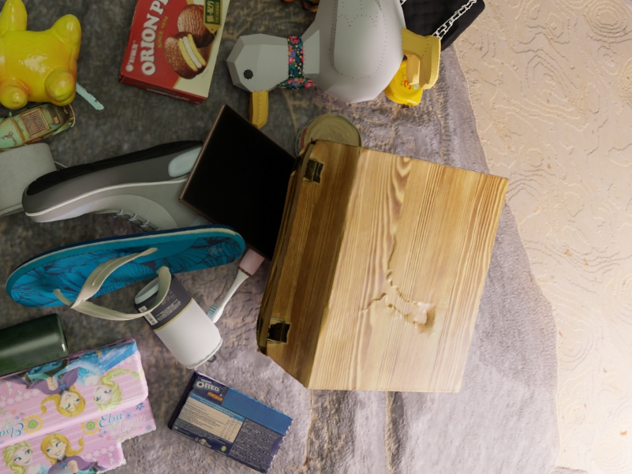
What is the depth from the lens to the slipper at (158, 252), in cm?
84.1
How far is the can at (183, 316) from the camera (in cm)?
92.3
